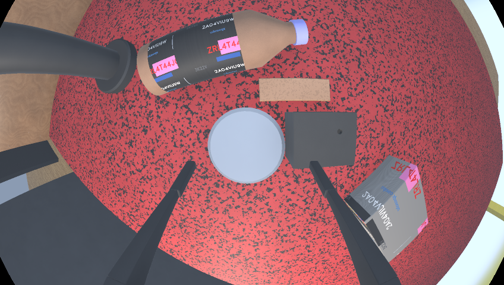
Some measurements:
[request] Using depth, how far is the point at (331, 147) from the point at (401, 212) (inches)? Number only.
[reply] 6.1
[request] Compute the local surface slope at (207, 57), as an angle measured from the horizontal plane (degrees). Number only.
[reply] 37
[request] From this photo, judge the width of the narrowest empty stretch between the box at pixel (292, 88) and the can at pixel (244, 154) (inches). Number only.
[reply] 0.4
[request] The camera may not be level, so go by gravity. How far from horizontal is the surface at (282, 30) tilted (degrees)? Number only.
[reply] 33
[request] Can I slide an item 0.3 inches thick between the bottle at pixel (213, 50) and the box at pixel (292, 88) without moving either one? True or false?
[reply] True.
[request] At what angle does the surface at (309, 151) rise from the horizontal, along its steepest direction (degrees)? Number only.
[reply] 0
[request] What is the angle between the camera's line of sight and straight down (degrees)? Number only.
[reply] 10
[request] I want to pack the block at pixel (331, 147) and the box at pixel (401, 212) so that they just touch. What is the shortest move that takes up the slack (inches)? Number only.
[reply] 2.8
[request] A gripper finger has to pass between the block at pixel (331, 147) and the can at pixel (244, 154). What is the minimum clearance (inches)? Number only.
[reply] 0.2
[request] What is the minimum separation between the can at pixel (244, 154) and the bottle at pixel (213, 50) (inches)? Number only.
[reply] 1.5
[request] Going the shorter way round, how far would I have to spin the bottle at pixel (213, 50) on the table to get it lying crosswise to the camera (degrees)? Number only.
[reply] 12
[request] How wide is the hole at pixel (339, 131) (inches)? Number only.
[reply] 0.2
